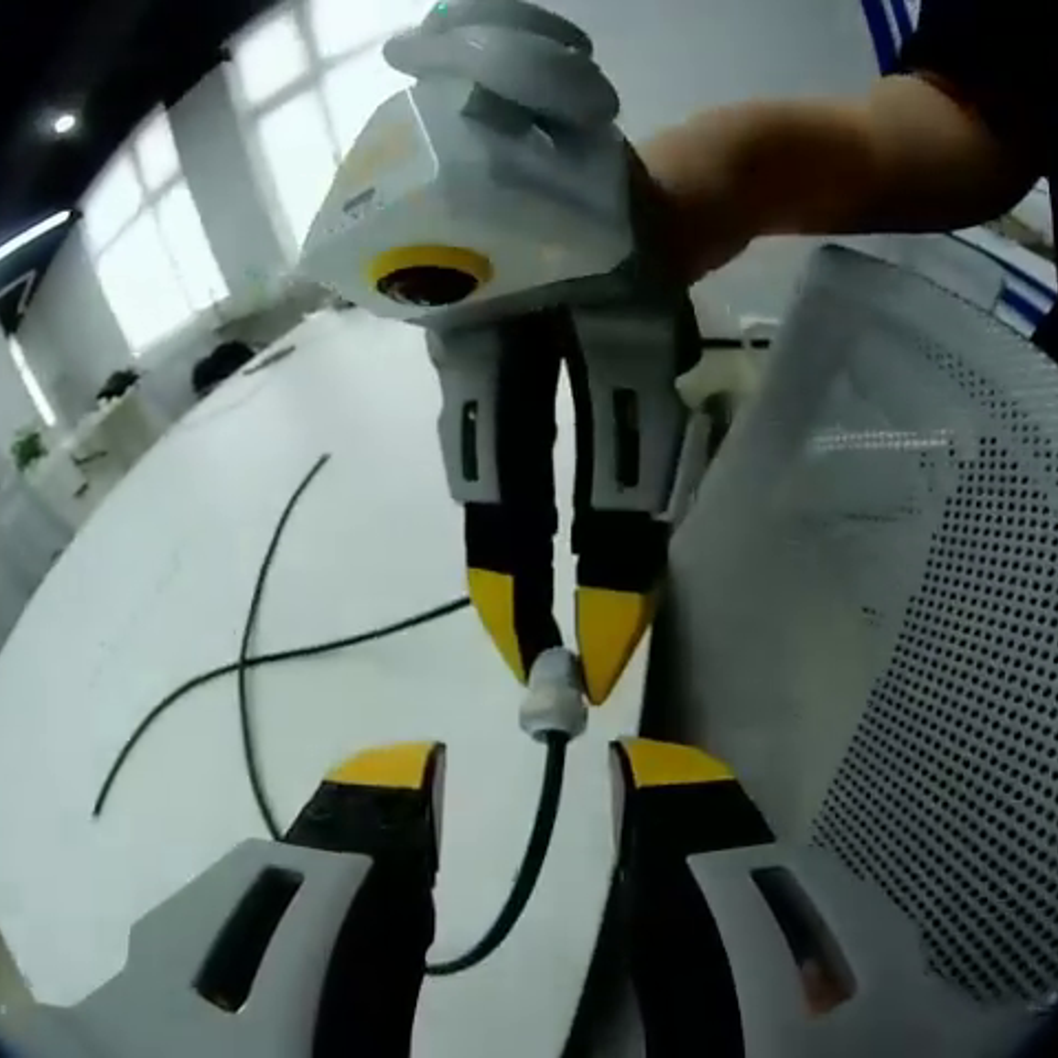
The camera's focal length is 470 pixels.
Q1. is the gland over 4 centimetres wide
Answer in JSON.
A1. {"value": false}

